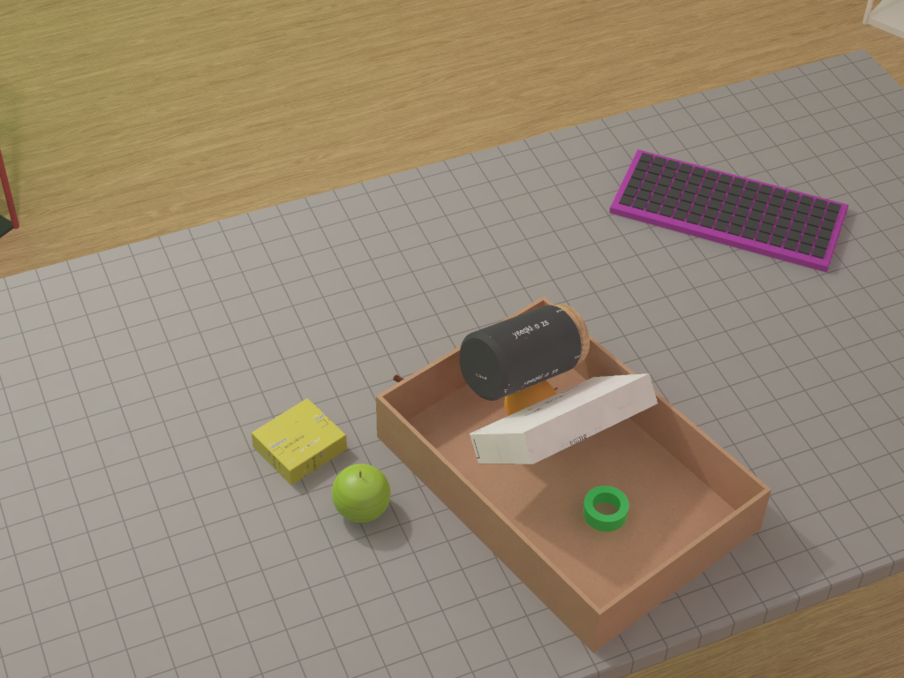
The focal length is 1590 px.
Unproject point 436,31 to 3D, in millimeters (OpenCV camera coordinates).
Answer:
(-34, -683, 3534)

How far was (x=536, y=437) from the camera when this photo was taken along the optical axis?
1725 millimetres

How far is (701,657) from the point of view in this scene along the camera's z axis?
8.097ft

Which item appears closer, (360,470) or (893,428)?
(360,470)

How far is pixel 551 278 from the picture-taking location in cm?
208.4

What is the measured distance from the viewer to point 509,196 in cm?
219.0

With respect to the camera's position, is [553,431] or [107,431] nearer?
[553,431]

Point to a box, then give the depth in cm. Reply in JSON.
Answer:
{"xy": [299, 441], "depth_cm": 185.6}

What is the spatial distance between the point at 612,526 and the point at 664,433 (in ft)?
0.470

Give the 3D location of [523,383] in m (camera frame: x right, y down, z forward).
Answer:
(0.082, 0.051, 1.811)

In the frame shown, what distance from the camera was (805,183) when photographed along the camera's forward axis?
7.285ft

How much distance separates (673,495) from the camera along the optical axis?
184.5cm

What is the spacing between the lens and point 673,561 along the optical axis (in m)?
1.696

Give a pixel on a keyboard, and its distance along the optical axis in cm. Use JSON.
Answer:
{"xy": [730, 210], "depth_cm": 215.4}

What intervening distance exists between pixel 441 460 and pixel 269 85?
5.872 ft

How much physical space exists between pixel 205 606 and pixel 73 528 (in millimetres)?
189

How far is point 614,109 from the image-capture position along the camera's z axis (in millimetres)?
3364

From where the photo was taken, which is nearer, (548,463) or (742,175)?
(548,463)

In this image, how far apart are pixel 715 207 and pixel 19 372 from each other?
936 mm
